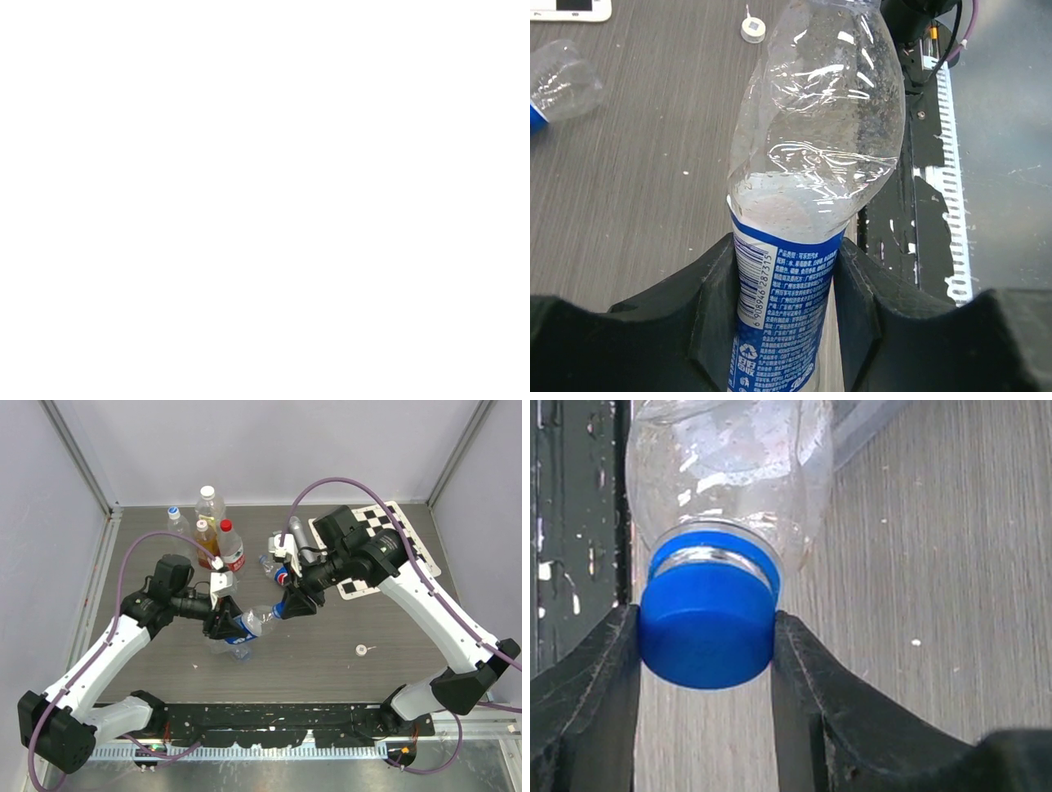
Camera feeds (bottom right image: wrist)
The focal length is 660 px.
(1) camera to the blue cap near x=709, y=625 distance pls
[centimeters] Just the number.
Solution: 13.1
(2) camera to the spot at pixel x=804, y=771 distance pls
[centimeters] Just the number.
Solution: 9.2
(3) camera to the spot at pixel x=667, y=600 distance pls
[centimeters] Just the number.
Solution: 13.2
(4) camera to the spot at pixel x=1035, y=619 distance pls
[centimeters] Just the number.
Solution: 42.6
